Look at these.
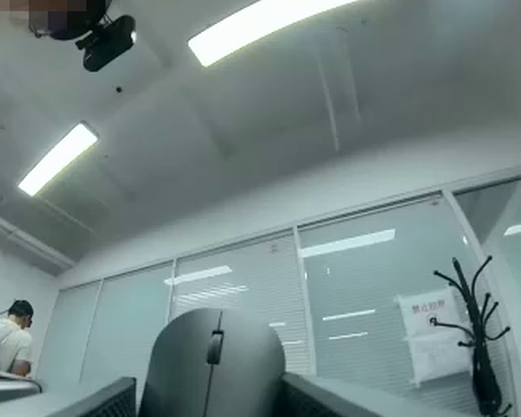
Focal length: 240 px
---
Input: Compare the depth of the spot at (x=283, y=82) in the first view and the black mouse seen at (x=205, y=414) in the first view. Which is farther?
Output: The spot at (x=283, y=82) in the first view
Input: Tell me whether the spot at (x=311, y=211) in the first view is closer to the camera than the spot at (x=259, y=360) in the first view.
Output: No
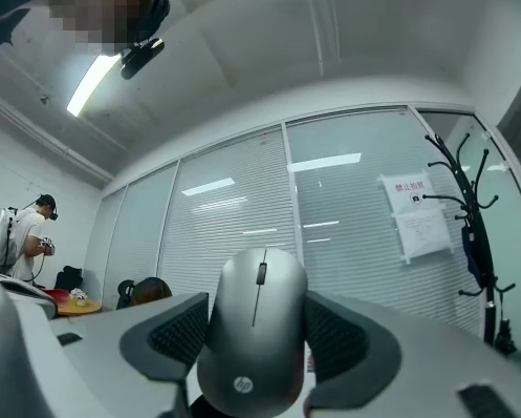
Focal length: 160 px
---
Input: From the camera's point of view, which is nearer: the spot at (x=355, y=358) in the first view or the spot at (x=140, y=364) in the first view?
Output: The spot at (x=355, y=358) in the first view
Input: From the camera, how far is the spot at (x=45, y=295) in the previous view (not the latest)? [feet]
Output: About 7.5 ft
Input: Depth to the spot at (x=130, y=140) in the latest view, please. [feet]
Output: About 7.6 ft
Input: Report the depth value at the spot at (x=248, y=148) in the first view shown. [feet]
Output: About 8.3 ft
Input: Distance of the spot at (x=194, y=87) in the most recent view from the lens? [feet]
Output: About 5.8 ft
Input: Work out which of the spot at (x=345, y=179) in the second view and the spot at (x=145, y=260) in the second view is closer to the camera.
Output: The spot at (x=345, y=179) in the second view
